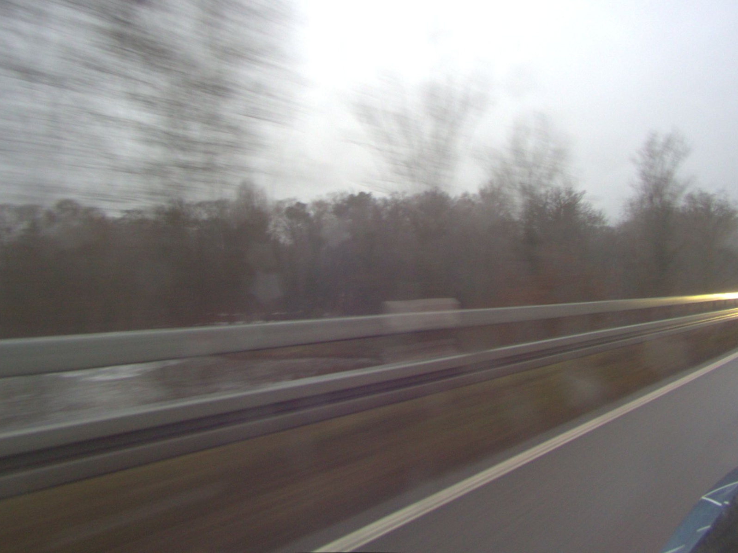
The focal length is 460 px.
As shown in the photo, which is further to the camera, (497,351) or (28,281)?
(497,351)

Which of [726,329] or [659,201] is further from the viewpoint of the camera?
[659,201]

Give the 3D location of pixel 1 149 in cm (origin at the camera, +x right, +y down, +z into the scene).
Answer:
(-455, -151, 546)

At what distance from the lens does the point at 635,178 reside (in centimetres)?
2592

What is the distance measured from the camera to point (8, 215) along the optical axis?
4.80 m

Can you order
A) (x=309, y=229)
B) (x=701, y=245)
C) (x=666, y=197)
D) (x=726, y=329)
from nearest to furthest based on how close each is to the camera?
1. (x=726, y=329)
2. (x=666, y=197)
3. (x=701, y=245)
4. (x=309, y=229)

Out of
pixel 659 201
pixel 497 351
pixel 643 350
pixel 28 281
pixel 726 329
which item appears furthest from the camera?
pixel 659 201

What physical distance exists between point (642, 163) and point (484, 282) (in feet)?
46.4

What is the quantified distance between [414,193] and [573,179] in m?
8.68

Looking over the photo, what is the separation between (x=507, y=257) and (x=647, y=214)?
12.5m

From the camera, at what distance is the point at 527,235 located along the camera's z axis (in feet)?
48.7

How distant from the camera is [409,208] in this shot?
12740mm

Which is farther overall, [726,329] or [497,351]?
[726,329]

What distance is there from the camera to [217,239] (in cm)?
718

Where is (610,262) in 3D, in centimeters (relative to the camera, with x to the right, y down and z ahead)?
(1180, -67, 2297)

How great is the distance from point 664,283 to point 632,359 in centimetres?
1474

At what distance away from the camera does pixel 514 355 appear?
14.8 meters

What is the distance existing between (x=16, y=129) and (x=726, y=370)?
11042 mm

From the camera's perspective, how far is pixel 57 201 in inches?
226

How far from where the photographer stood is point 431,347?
10.5 metres

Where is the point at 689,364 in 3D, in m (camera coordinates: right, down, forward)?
(5.48, 1.45, 8.12)

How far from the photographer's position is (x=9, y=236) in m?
4.79

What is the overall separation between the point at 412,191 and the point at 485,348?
4.65m
